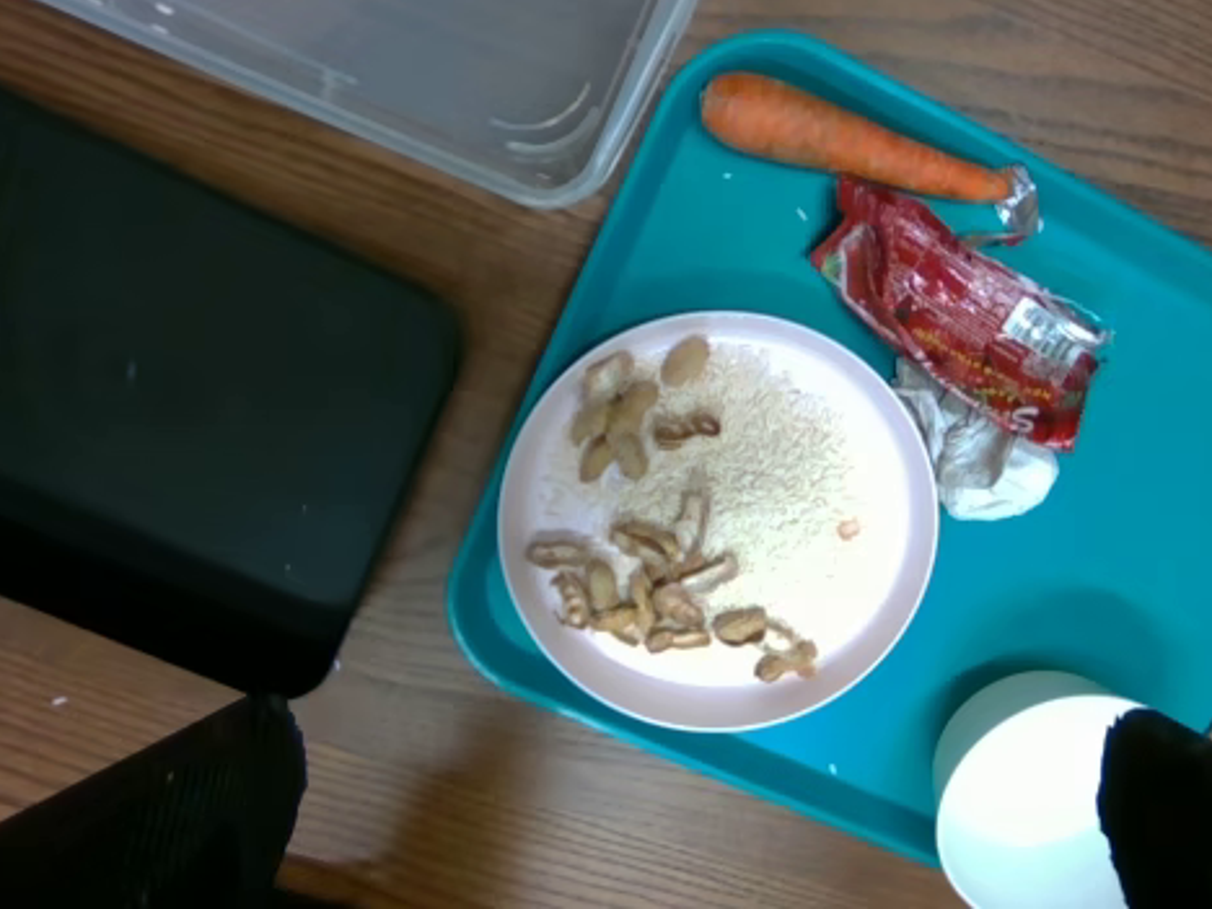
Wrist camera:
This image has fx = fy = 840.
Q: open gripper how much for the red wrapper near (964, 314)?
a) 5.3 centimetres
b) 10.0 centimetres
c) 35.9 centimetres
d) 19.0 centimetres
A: a) 5.3 centimetres
